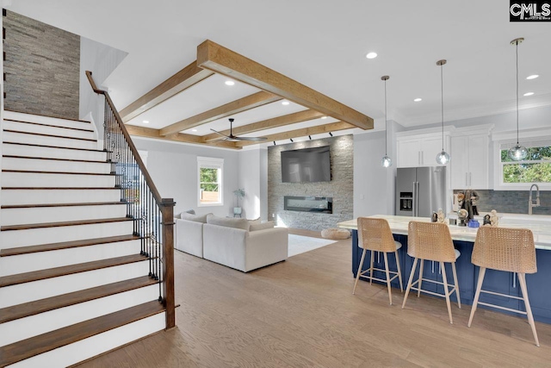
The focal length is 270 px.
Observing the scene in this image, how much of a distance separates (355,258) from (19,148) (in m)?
4.89

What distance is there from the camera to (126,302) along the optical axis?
255cm

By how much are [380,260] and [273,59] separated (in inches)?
122

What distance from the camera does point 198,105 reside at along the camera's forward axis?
214 inches

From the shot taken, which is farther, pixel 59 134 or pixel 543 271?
pixel 59 134

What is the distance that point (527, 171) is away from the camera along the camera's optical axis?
5.19 meters

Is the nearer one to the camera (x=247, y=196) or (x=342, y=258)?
(x=342, y=258)

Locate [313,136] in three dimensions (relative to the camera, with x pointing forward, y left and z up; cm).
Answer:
(809, -116, 144)

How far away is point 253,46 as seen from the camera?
310cm

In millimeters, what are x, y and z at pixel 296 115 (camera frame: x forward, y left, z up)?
(6004, -475, 1532)

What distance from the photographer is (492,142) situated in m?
5.44

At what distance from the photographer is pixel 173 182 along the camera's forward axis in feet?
26.5

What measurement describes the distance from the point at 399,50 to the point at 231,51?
2016 millimetres

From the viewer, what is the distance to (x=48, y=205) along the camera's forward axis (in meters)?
2.95

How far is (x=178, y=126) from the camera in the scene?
22.4ft

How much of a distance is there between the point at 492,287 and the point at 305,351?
2.25 m

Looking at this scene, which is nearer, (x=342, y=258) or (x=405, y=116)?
(x=342, y=258)

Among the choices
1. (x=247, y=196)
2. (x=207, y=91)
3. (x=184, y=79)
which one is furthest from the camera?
(x=247, y=196)

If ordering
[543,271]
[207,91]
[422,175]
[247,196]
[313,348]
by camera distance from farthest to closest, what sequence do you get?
[247,196], [422,175], [207,91], [543,271], [313,348]

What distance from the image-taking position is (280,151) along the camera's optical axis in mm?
9070

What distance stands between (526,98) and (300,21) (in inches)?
193

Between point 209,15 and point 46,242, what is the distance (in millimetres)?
2780

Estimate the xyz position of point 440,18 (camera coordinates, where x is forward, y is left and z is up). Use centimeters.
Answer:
(258, -160, 160)
